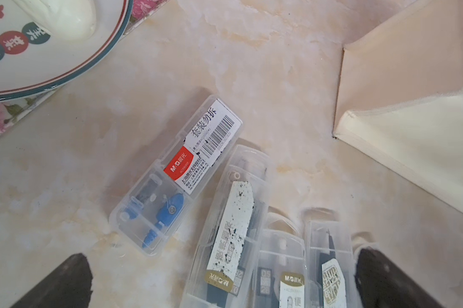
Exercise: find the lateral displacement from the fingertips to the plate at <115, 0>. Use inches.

Around 3.4 in to the left.

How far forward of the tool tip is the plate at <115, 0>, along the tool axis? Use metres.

0.185 m or so.

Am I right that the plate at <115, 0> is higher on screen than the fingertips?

Yes.

